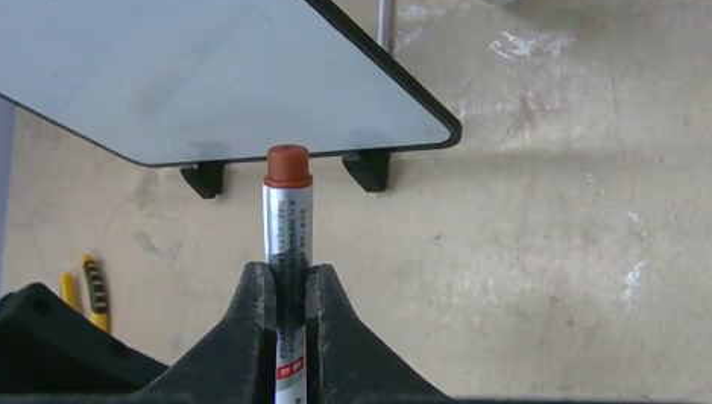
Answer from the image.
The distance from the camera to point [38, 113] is 45 centimetres.
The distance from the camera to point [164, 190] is 53 centimetres.
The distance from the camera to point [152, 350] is 52 centimetres.
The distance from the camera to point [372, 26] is 41 centimetres.
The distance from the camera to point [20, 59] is 36 centimetres.
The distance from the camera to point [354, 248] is 40 centimetres.
